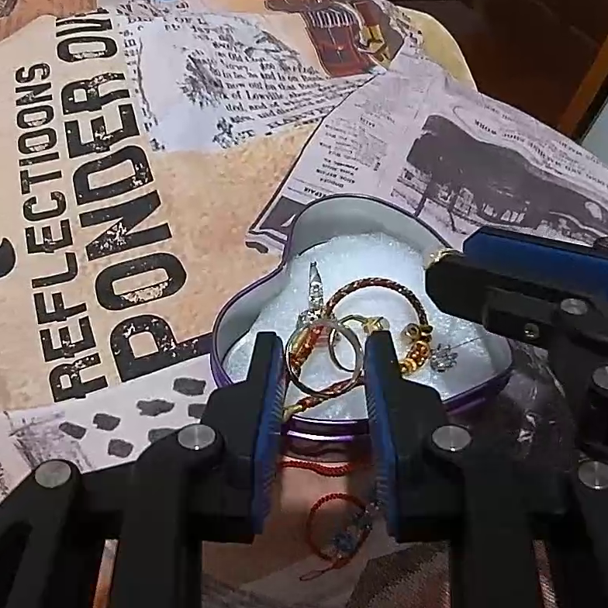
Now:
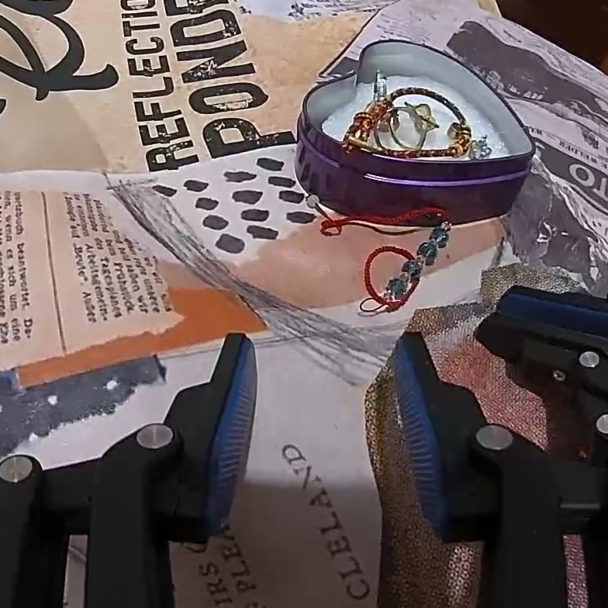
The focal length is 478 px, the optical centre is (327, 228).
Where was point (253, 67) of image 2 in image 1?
[168, 230]
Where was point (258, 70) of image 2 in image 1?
[175, 233]
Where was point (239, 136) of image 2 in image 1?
[152, 344]
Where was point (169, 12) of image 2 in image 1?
[72, 152]
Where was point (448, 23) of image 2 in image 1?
[408, 123]
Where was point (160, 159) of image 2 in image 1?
[64, 382]
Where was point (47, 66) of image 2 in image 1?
out of view
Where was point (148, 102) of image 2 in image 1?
[49, 293]
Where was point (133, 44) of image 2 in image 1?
[31, 205]
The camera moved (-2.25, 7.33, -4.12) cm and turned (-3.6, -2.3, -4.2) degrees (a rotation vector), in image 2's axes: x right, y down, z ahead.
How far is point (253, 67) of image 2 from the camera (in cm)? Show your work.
Same point in image 1: (168, 230)
Lens distortion: too large to triangulate
Depth ≈ 25.8 cm
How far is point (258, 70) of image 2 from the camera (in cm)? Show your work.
Same point in image 1: (175, 233)
Lens distortion: too large to triangulate
Depth ≈ 25.8 cm
